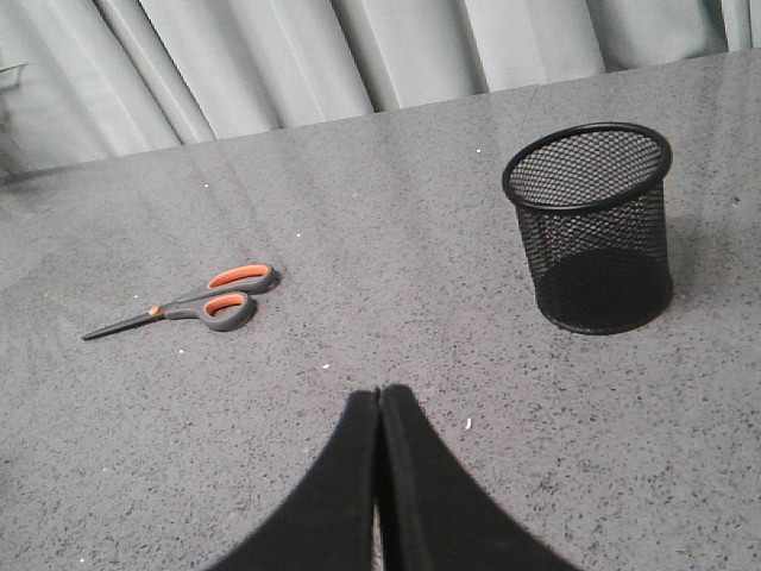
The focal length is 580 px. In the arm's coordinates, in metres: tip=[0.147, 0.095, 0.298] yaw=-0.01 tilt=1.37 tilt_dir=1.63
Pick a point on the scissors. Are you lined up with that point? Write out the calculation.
Scissors: at (189, 305)
Spot straight below the gripper: below the picture
Error right in the picture: about -0.236 m
Error up in the picture: about 0.348 m
Picture right, in the arm's axes = (cos(yaw), sin(yaw)) = (cos(-0.01), sin(-0.01)) = (1.000, -0.010)
Picture up, in the arm's axes = (-sin(yaw), cos(yaw)) = (0.010, 1.000)
Move = error right * picture right + error up * picture up = -0.236 * (1.000, -0.010) + 0.348 * (0.010, 1.000) = (-0.233, 0.350) m
Goal = tip + move = (0.147, 0.095) + (-0.233, 0.350) = (-0.086, 0.445) m
Distance to move = sqrt((-0.233)^2 + 0.350^2) = 0.420 m
Lined up (within 0.02 m)? 0.420 >= 0.02, so no
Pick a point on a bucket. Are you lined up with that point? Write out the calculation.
Bucket: at (596, 231)
Spot straight below the gripper: below the picture
Error right in the picture: about 0.084 m
Error up in the picture: about 0.182 m
Picture right, in the arm's axes = (cos(yaw), sin(yaw)) = (cos(-0.01), sin(-0.01)) = (1.000, -0.010)
Picture up, in the arm's axes = (-sin(yaw), cos(yaw)) = (0.010, 1.000)
Move = error right * picture right + error up * picture up = 0.084 * (1.000, -0.010) + 0.182 * (0.010, 1.000) = (0.086, 0.181) m
Goal = tip + move = (0.147, 0.095) + (0.086, 0.181) = (0.233, 0.276) m
Distance to move = sqrt(0.086^2 + 0.181^2) = 0.200 m
Lined up (within 0.02 m)? 0.200 >= 0.02, so no
